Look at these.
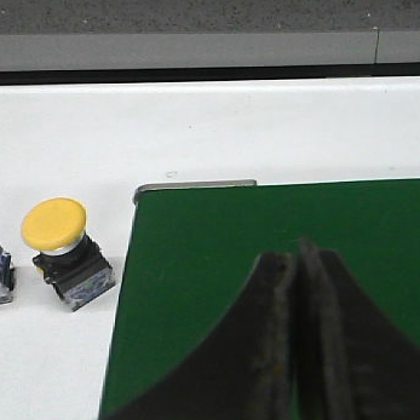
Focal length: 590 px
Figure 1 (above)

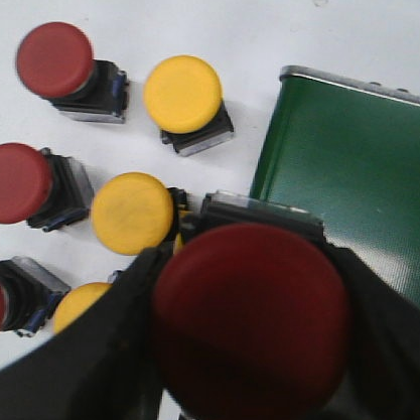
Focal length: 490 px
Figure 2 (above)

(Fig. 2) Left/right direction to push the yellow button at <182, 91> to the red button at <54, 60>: left.
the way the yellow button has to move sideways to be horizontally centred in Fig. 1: right.
